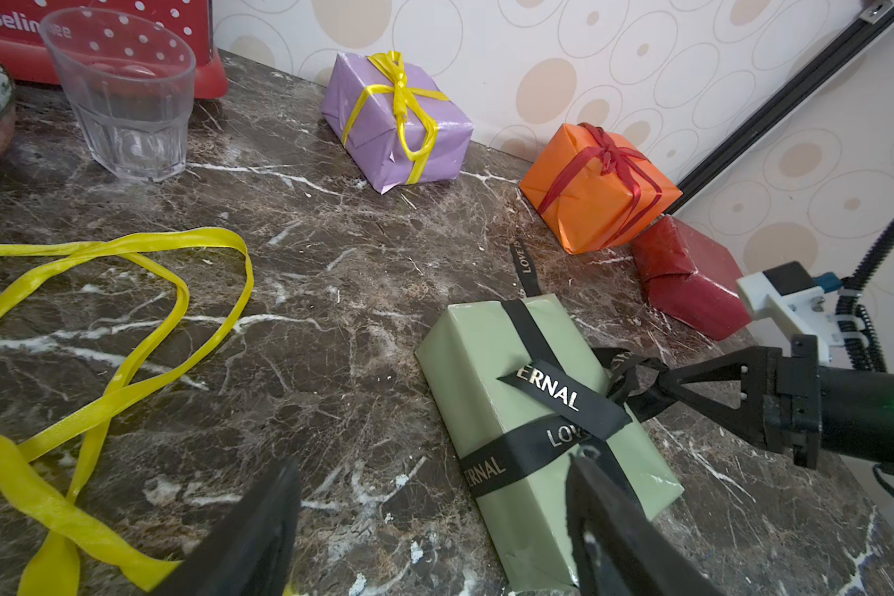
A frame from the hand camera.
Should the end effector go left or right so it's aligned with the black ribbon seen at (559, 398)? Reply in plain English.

Pretty sure it's right.

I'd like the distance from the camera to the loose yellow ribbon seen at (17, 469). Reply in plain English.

Estimated at 164mm.

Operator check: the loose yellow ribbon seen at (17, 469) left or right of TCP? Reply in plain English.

Left, judging by the image.

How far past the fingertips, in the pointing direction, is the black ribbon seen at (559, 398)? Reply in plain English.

Approx. 124mm.

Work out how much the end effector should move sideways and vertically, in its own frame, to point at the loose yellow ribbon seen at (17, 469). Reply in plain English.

The gripper should go 190mm to the left and 60mm down.

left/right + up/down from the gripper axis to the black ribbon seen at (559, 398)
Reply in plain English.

The alignment correction needed for the black ribbon seen at (559, 398) in the gripper frame is 90mm to the right and 96mm down.

